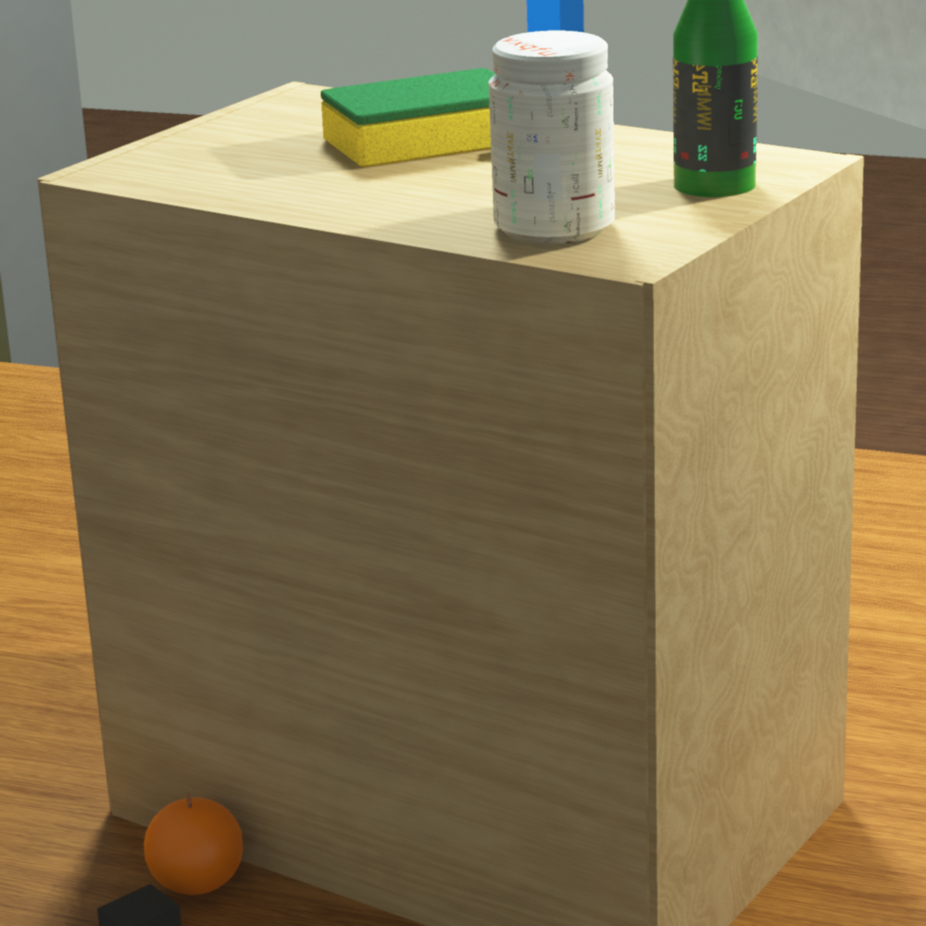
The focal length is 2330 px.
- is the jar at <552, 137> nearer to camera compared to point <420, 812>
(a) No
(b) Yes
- b
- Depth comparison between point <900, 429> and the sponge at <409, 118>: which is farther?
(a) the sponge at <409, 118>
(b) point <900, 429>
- b
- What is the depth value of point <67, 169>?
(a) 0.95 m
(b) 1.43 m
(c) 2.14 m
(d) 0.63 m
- b
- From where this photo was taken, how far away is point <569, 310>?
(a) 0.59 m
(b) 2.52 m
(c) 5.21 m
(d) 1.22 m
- d
